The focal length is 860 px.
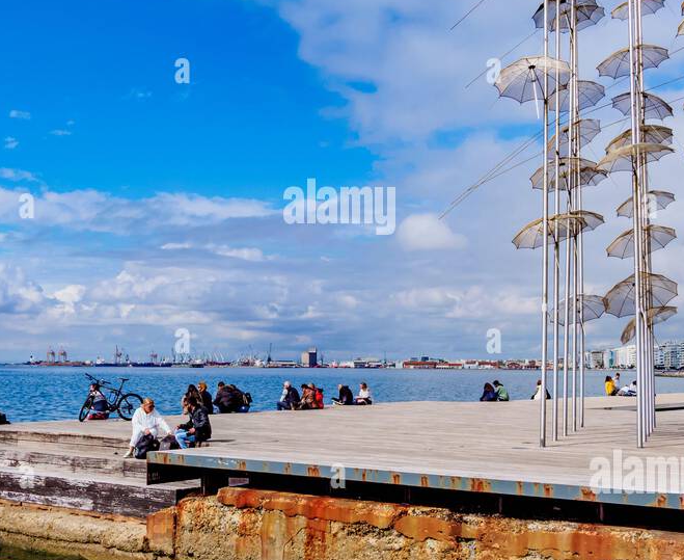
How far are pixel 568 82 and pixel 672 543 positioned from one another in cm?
1193

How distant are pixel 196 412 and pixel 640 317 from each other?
9.71m

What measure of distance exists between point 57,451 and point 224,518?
5384 millimetres

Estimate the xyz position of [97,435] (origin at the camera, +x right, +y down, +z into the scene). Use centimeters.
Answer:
(-543, 344, 1915)

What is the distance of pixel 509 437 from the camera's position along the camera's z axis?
64.4 feet

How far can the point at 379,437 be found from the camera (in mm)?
19031

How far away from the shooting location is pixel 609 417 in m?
27.4

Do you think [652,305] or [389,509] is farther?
[652,305]

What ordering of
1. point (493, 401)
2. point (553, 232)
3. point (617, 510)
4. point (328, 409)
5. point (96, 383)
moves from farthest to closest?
1. point (493, 401)
2. point (328, 409)
3. point (96, 383)
4. point (553, 232)
5. point (617, 510)

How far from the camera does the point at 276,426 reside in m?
22.2

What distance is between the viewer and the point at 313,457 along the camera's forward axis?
1471cm

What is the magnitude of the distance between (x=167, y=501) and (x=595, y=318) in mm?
11621

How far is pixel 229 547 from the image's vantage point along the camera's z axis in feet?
49.0

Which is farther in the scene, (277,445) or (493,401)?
(493,401)

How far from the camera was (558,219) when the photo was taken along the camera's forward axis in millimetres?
19687

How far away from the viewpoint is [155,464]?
1674 centimetres

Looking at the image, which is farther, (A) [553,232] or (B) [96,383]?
(B) [96,383]

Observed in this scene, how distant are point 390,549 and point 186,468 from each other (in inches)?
200

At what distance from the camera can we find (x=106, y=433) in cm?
1961

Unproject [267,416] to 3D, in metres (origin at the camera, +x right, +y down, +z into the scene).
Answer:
(-2.27, 4.12, 26.21)

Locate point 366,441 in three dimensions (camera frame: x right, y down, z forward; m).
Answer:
(0.52, 3.38, 18.20)

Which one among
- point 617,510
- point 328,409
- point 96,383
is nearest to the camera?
point 617,510

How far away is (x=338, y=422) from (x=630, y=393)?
937 inches
